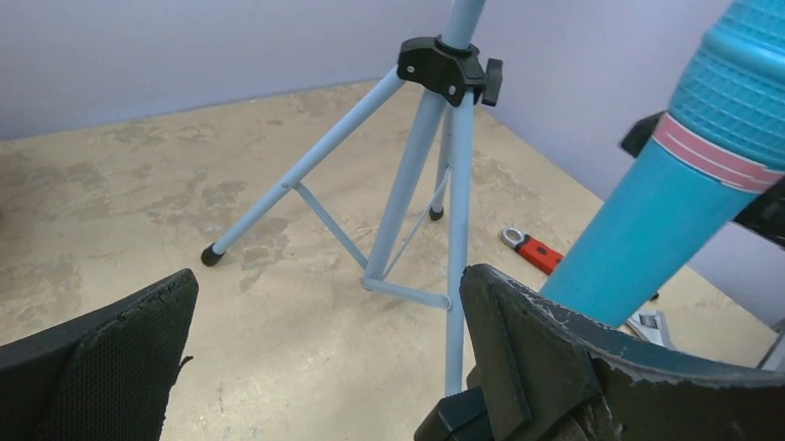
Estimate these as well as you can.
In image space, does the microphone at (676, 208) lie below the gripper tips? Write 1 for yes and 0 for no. 0
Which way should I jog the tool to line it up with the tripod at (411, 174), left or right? right
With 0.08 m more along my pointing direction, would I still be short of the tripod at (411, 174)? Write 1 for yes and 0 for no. 1
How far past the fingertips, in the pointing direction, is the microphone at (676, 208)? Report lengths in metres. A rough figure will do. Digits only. 0.01
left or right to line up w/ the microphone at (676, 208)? right
